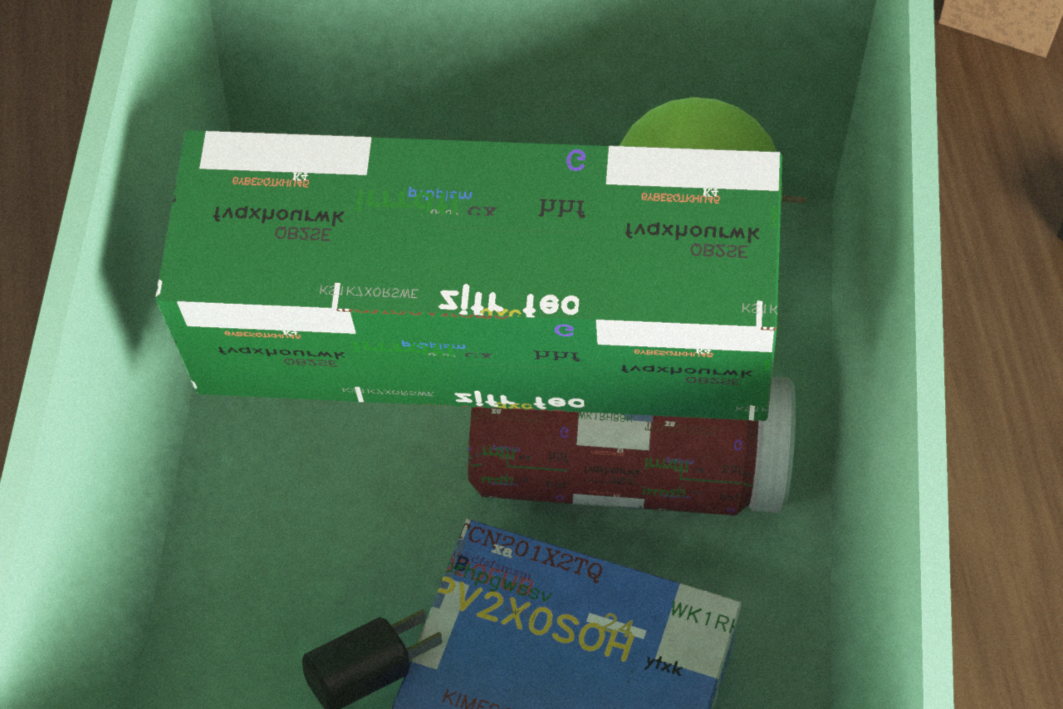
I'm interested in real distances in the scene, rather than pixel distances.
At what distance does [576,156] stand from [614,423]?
16.2 centimetres

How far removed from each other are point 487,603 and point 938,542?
23.1cm

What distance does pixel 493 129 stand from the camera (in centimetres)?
100.0

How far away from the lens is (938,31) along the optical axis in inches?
42.69

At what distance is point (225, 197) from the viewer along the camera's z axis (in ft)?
2.504

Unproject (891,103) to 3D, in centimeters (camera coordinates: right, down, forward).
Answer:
(13.7, -9.6, 83.4)

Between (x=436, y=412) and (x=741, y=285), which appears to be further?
(x=436, y=412)

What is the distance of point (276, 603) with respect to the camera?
911mm

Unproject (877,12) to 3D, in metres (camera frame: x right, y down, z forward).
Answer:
(0.142, -0.141, 0.901)

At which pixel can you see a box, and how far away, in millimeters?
(475, 273), 744 millimeters

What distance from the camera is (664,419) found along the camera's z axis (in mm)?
891

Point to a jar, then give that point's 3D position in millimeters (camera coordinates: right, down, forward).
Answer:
(637, 458), at (43, 42, 891)

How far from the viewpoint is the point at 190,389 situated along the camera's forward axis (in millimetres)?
961

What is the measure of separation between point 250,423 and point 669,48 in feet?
0.802

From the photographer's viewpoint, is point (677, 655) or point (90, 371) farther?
point (677, 655)

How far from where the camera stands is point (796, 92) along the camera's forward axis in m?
0.962

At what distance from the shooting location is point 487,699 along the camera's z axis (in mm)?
841

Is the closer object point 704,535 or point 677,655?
point 677,655

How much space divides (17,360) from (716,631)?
341 millimetres
